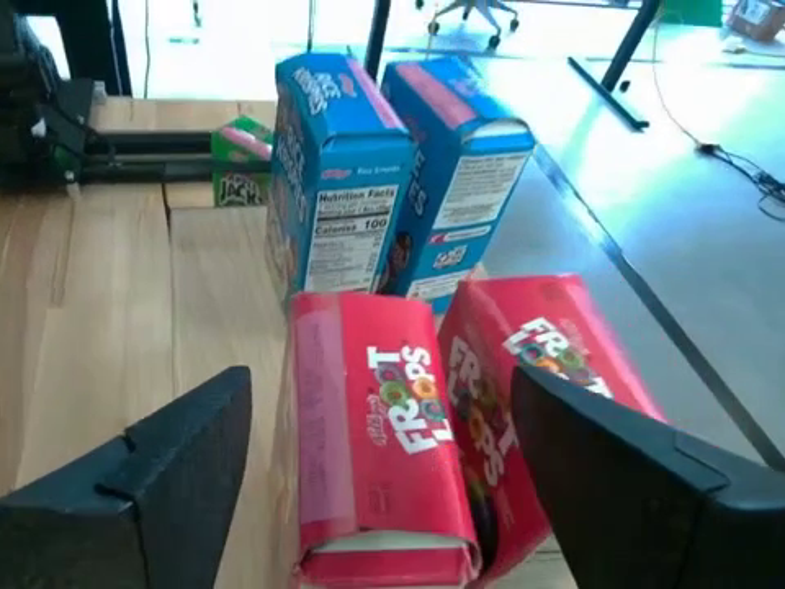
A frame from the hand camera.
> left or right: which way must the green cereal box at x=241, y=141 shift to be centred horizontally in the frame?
Right
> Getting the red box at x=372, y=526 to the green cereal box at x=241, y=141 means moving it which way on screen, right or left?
Left
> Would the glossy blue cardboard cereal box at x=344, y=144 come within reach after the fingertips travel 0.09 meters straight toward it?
No
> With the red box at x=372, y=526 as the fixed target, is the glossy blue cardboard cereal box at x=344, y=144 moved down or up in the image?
Down
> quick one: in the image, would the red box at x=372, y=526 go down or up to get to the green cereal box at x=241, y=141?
Up
